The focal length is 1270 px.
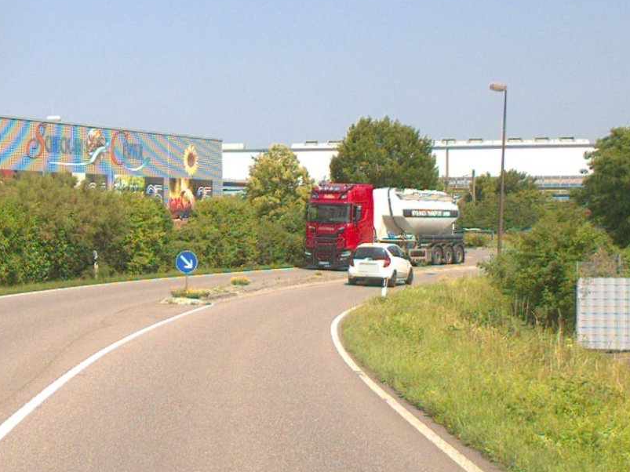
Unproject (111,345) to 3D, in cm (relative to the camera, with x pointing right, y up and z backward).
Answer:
(-322, -166, -1989)

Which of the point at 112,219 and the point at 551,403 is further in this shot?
the point at 112,219

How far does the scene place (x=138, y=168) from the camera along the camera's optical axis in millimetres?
71414

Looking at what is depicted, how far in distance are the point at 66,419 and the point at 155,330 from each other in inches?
507

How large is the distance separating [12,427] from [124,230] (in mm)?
35659

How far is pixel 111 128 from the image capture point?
68.7 m

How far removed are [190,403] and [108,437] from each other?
2.59 metres

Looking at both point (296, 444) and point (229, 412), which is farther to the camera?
point (229, 412)

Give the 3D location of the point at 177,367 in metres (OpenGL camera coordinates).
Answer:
(-1.83, -1.67, -16.79)

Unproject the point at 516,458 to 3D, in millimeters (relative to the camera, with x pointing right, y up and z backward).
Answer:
(1479, -1573, -9633)

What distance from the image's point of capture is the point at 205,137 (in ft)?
257

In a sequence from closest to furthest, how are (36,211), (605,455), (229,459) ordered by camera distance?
(605,455)
(229,459)
(36,211)

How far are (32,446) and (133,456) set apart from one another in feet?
2.69

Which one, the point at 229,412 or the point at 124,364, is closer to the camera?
the point at 229,412

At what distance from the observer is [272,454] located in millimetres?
9808

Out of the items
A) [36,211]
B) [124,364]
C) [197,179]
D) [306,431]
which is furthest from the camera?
[197,179]

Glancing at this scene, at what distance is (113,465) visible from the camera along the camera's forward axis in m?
8.99

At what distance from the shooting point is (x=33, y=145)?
2455 inches

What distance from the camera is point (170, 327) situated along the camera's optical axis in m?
24.8

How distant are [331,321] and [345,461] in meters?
19.5

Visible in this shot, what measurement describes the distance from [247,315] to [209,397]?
642 inches

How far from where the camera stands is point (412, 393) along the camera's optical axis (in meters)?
14.1

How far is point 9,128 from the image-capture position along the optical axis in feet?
199
